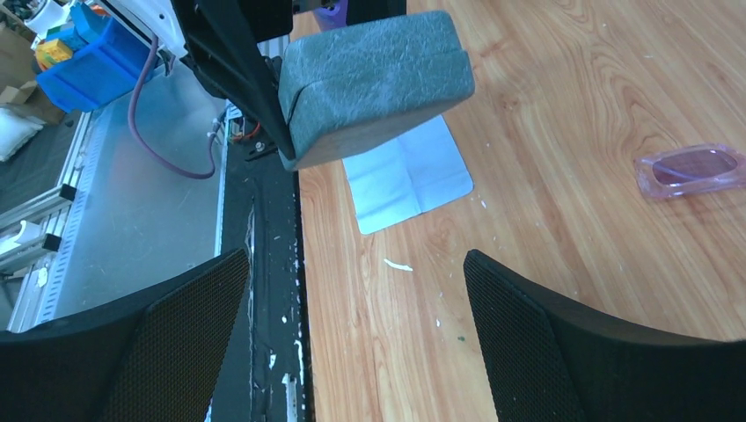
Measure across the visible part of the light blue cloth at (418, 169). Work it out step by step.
Real span ~ 13.3 cm
Edge pixels: (352, 198), (458, 152)
Span in the image = sqrt((458 - 352)**2 + (198 - 152)**2) = 116 px
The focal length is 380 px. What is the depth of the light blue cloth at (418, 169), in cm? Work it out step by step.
Depth = focal length * real span / span in the image = 380 * 13.3 / 116 = 43.6 cm
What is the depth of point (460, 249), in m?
0.371
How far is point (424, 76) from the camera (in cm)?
14.7
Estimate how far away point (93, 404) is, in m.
0.068
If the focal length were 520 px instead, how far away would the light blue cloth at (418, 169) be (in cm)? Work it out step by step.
Depth = focal length * real span / span in the image = 520 * 13.3 / 116 = 59.6 cm
